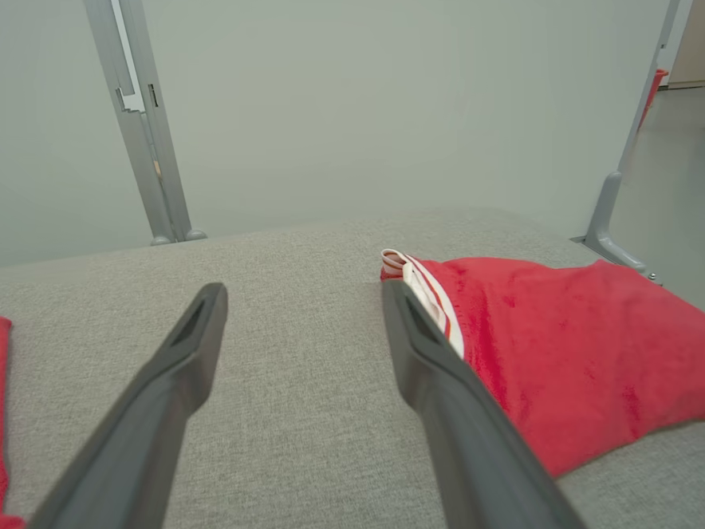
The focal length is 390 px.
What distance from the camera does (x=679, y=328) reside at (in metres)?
0.263

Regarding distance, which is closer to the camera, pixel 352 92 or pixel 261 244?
pixel 261 244

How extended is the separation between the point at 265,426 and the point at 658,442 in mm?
207

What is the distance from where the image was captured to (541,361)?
0.782 ft

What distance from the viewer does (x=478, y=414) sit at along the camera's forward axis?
7.3 cm

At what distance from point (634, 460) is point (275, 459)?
18.1 centimetres

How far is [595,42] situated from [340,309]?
81.2 cm

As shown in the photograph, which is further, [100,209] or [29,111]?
[100,209]

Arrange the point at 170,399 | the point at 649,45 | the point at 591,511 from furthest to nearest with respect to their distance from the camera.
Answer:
the point at 649,45
the point at 591,511
the point at 170,399

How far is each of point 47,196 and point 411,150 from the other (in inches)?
26.41

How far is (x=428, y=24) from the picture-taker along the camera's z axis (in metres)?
0.682

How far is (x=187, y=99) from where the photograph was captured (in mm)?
614

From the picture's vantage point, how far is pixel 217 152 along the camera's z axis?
671 mm

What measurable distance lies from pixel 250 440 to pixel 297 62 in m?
0.611

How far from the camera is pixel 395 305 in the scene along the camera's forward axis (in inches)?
3.89

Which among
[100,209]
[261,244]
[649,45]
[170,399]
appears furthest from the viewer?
[649,45]

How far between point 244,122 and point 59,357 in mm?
517

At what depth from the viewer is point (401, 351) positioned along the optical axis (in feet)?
0.298

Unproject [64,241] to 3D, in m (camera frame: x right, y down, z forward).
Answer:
(-0.528, -0.043, 0.651)

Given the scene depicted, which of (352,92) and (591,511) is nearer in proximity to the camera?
(591,511)

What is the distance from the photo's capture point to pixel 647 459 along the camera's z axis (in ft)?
0.713

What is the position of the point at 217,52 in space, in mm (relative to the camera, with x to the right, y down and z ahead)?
(-213, -338, 595)

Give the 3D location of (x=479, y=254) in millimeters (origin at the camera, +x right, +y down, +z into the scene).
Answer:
(118, -10, 395)
